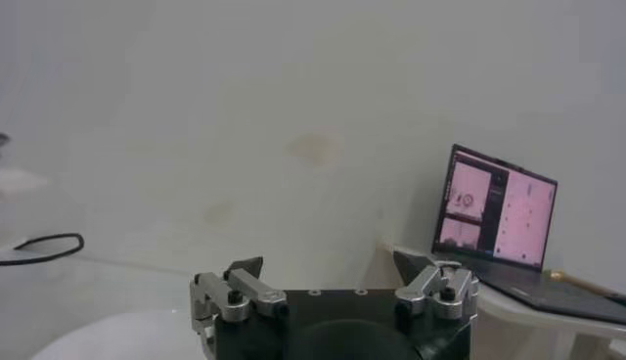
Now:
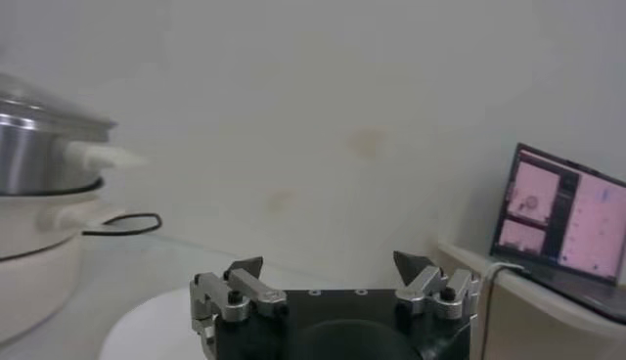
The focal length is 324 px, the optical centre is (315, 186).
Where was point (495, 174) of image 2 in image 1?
[434, 174]
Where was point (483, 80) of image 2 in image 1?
[419, 84]
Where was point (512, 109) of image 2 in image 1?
[446, 111]
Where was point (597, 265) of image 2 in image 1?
[525, 254]
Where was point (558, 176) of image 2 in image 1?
[489, 174]
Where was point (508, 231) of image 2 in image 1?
[447, 228]
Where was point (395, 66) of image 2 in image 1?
[334, 70]
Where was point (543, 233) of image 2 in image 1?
[478, 228]
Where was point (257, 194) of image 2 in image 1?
[196, 205]
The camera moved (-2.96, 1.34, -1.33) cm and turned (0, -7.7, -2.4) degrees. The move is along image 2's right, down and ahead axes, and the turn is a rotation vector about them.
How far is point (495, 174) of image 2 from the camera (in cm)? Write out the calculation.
Same point in image 1: (434, 174)
Lens distortion: small
Corrected for the turn = (434, 174) rotated by (0, 7.7, 2.4) degrees = (487, 180)
Shift in x = 487 - 495 = -8 px, too small to triangulate
Depth ≈ 79.0 cm
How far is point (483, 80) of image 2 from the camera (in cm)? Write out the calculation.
Same point in image 1: (419, 84)
Lens distortion: small
Corrected for the turn = (419, 84) rotated by (0, 7.7, 2.4) degrees = (474, 84)
Shift in x = 474 - 483 = -9 px, too small to triangulate
Depth ≈ 76.1 cm
